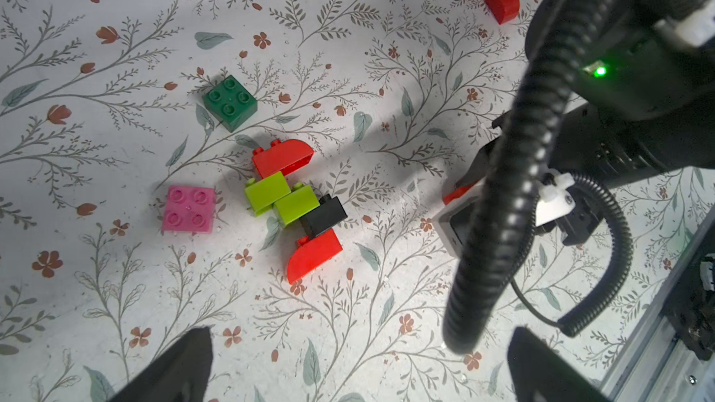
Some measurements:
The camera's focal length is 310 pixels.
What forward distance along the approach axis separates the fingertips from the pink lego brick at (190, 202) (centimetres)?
13.5 cm
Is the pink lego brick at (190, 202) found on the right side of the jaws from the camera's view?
No
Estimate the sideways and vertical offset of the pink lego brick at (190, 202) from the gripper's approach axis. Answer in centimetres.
Left: 12.5 cm; down: 3.9 cm
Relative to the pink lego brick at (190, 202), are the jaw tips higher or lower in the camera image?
Lower
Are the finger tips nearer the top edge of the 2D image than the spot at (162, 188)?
No
